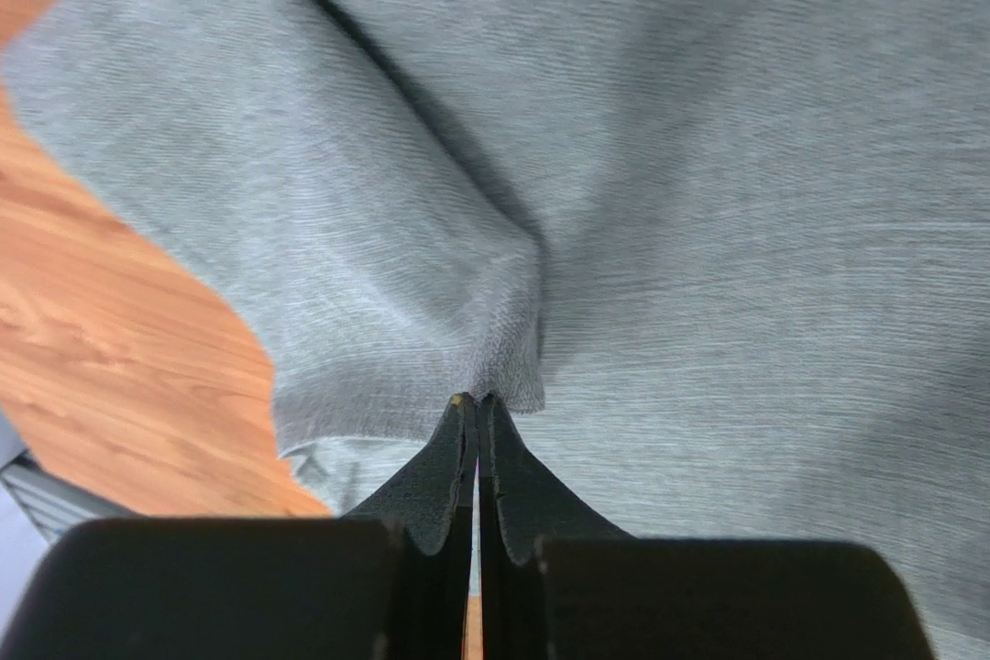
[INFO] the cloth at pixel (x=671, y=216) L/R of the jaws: right
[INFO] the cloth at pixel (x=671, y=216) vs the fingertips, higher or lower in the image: higher
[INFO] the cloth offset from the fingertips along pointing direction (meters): 0.03
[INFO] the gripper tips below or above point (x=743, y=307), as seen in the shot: below
